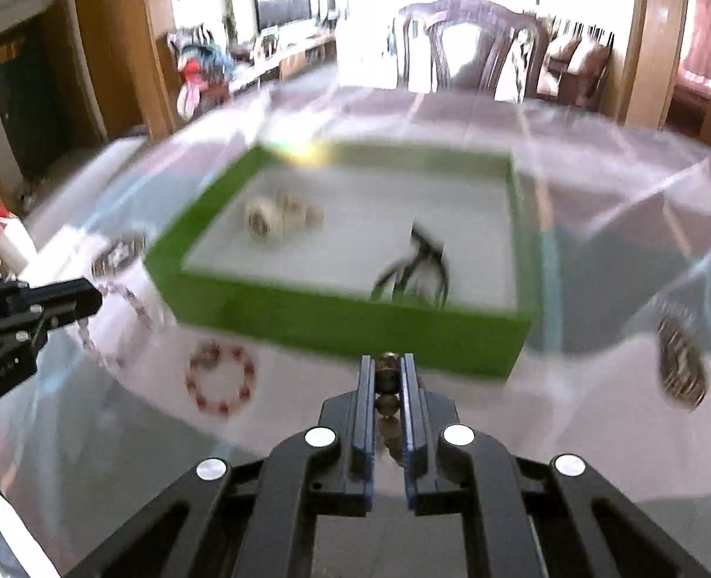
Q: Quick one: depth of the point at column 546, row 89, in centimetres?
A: It's about 199.1 centimetres away.
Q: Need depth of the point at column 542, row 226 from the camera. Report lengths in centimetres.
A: I'd say 34.6 centimetres.
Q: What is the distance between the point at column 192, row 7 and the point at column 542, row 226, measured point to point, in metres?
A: The distance is about 3.834 metres.
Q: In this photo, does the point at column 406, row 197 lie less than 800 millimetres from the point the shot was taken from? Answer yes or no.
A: Yes
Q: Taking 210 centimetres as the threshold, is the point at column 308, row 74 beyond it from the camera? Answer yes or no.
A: Yes
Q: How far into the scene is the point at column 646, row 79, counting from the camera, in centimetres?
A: The camera is 130.3 centimetres from the point at column 646, row 79.
